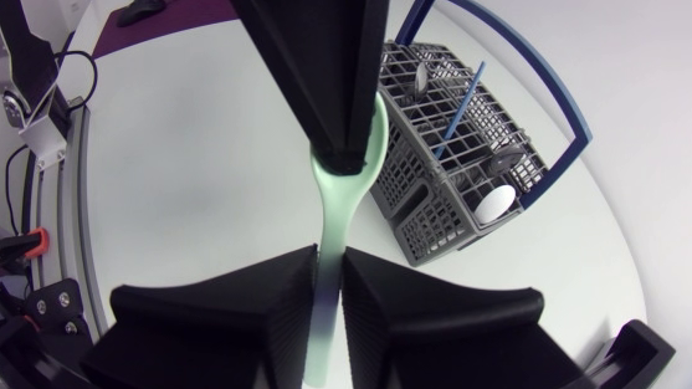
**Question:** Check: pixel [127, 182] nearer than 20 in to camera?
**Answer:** yes

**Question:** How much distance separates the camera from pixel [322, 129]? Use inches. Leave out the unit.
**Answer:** 3.2

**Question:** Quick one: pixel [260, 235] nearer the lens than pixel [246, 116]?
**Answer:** yes

